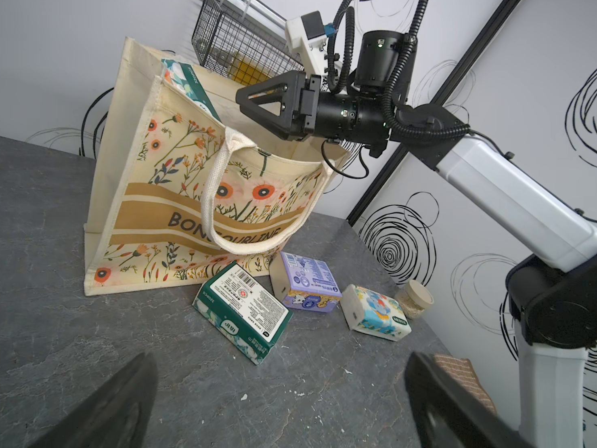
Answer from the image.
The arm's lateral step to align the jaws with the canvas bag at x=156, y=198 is 6.5 in left.
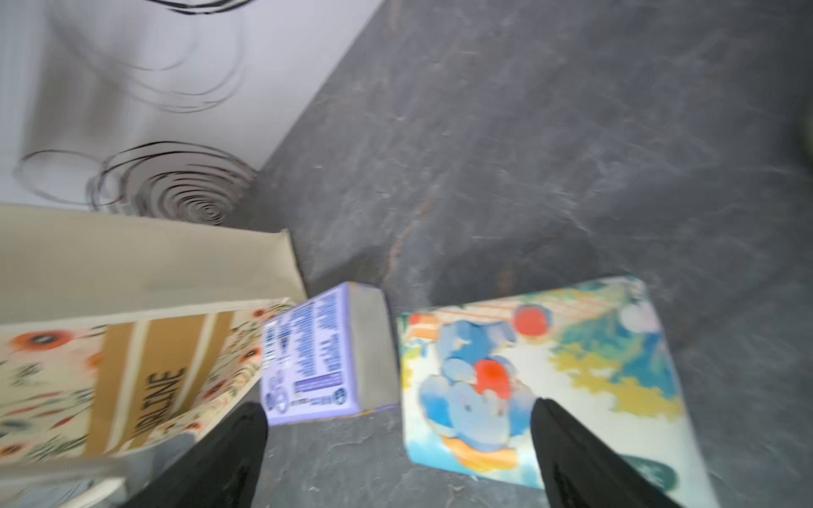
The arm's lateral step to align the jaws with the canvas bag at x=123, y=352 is 9.5 in left.
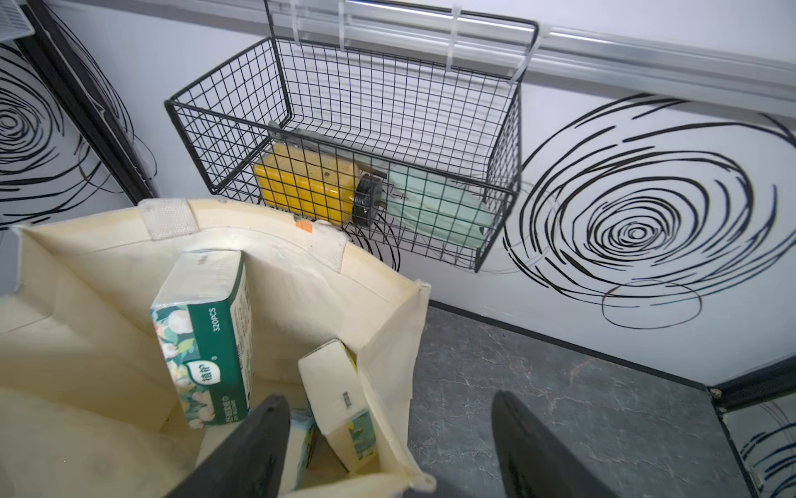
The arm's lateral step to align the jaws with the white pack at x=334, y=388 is 2.5 in left.
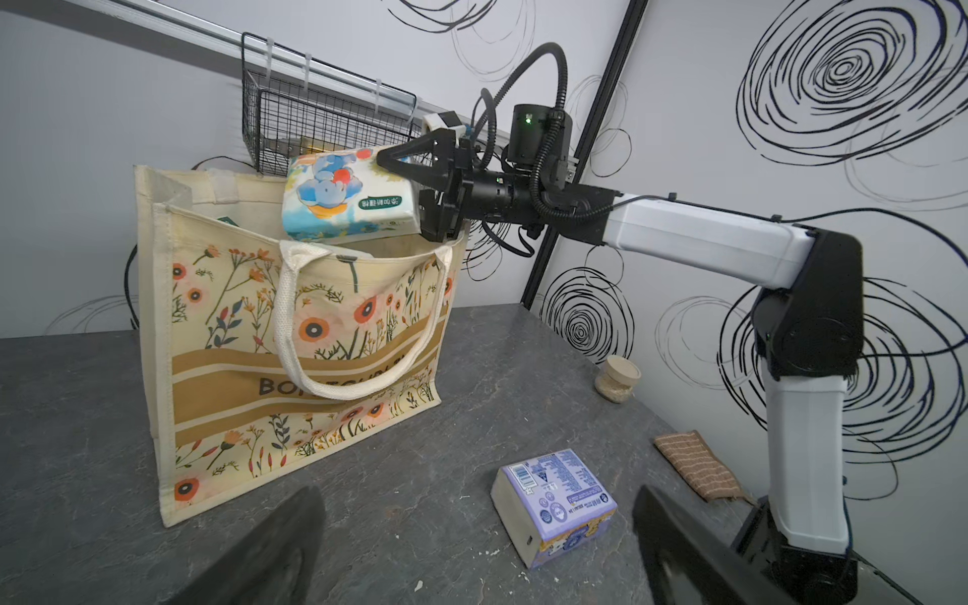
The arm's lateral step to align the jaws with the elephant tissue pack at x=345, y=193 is 5.7 in left.
